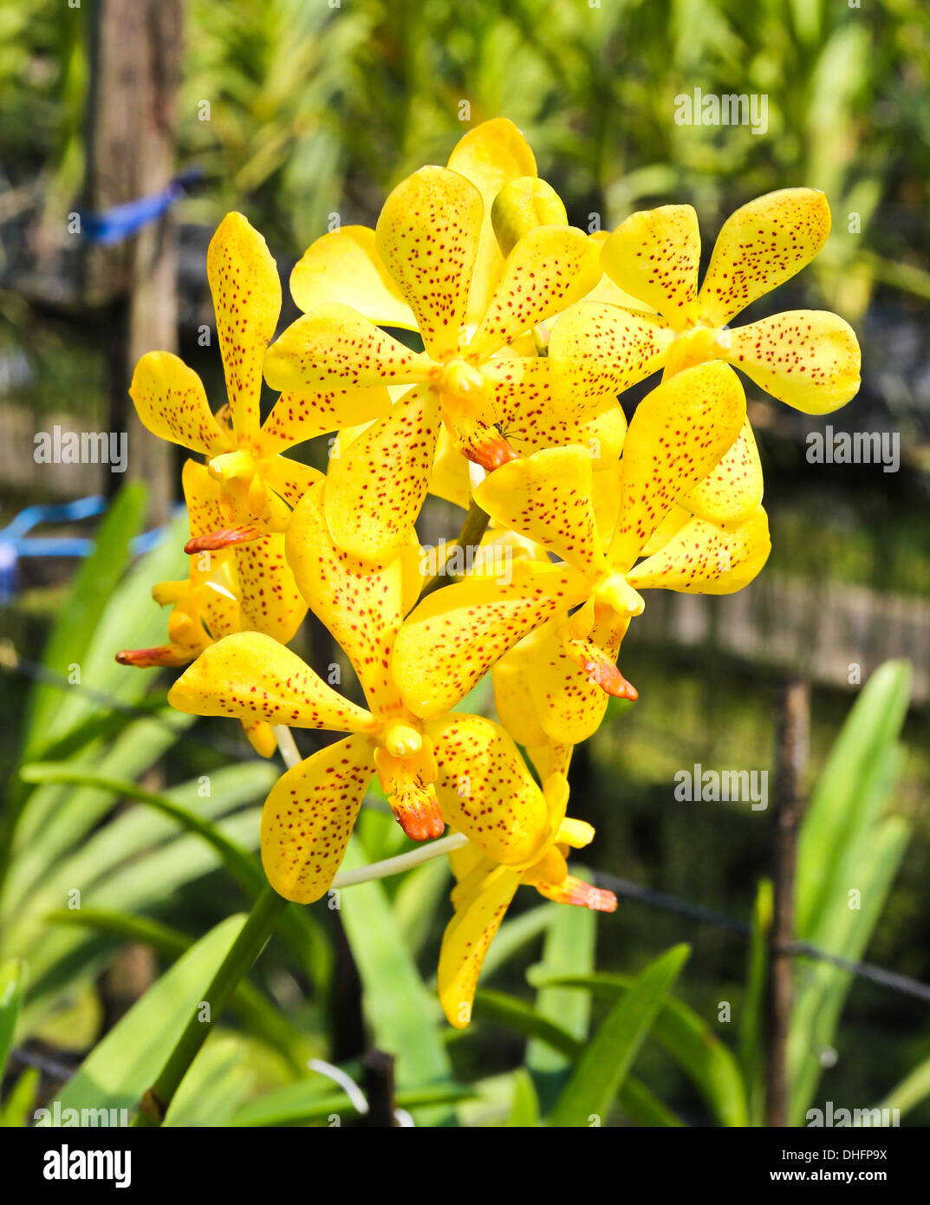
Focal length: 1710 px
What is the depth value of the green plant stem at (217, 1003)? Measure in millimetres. 297 millimetres
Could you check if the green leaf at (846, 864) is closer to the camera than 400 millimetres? No
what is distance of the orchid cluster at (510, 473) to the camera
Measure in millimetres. 280 millimetres
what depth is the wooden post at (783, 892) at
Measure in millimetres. 452 millimetres
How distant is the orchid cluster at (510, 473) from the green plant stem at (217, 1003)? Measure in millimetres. 105 millimetres
